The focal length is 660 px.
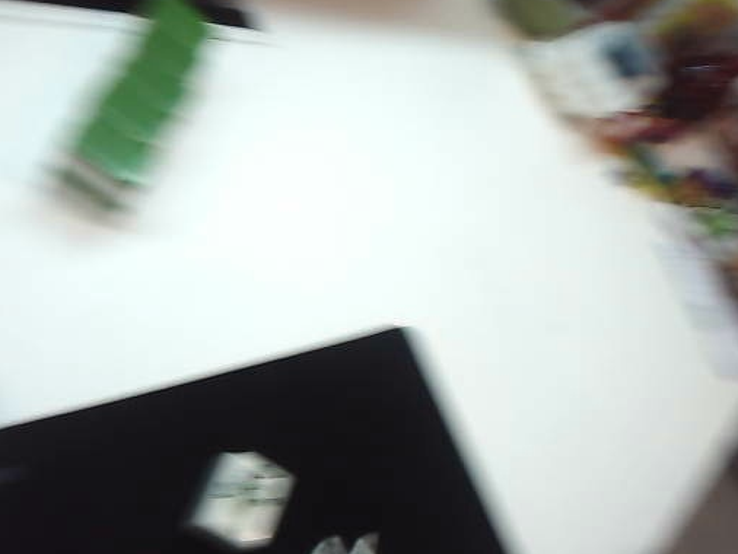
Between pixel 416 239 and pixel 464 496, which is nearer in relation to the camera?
pixel 464 496

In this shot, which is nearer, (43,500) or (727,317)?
(43,500)

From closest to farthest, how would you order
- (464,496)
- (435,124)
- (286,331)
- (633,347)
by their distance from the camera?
(286,331)
(464,496)
(435,124)
(633,347)

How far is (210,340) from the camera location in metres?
0.426

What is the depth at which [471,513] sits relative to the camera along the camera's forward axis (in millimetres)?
495

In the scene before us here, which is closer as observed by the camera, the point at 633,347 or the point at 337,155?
the point at 337,155

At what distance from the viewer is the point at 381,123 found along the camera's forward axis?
655 mm

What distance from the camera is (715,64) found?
100.2 cm

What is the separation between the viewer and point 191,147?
0.486m

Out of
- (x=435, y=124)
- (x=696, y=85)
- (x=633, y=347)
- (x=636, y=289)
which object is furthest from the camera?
(x=696, y=85)

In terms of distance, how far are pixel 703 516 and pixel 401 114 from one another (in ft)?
5.461

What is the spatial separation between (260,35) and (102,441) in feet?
1.253

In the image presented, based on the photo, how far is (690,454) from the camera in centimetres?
76.5

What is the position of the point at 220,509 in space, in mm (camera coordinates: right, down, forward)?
(-79, 124, 354)

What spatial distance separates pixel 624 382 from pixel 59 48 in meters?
0.634

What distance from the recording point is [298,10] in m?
0.645

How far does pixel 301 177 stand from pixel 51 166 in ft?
0.631

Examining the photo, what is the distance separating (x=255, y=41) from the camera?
0.586m

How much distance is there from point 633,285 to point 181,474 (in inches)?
27.08

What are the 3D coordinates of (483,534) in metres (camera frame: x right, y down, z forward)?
(0.087, 0.196, 0.493)

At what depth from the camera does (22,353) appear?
1.158 ft

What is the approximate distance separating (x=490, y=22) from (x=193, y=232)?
64.9 centimetres

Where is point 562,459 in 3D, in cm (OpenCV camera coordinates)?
(18.0, 17.0, 60.1)
